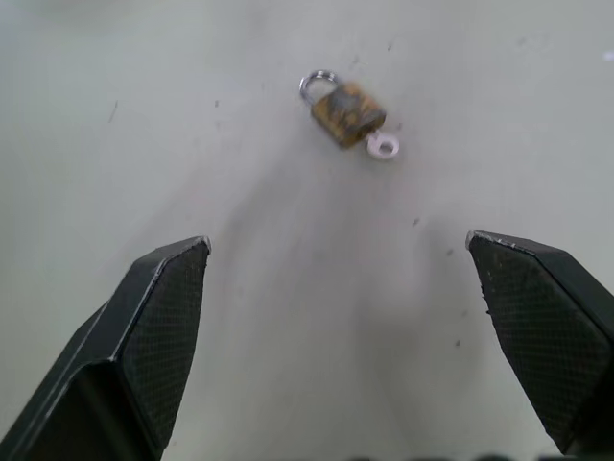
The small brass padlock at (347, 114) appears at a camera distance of six inches.
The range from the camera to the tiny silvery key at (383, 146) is six inches.
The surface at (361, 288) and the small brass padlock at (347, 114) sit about three inches from each other.
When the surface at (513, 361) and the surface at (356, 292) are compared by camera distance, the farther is the surface at (356, 292).
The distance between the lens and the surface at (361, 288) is five inches.
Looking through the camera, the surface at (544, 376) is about three inches away.
